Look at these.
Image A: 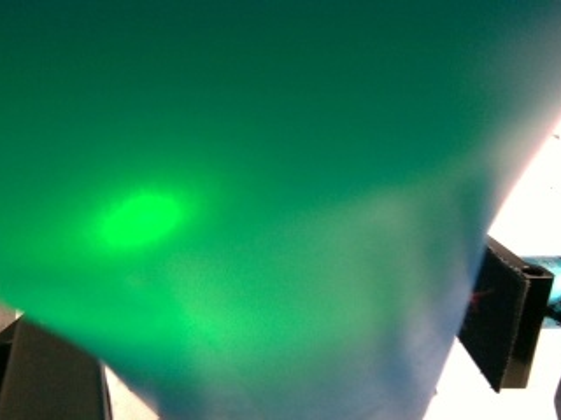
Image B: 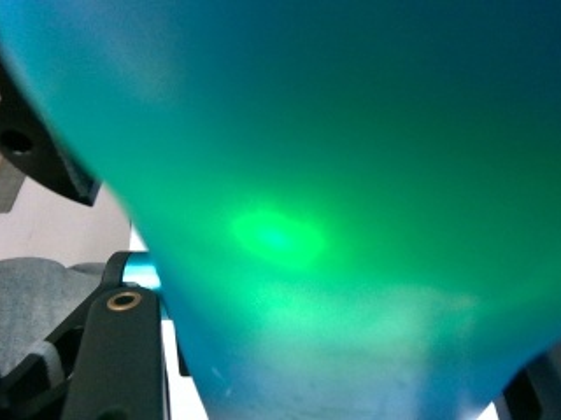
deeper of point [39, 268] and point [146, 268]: Point [39, 268]
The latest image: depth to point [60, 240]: 99 centimetres
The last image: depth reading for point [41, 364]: 7 centimetres
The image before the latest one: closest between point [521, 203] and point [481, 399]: Point [481, 399]
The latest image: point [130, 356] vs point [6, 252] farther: Point [6, 252]
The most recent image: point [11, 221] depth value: 102 centimetres
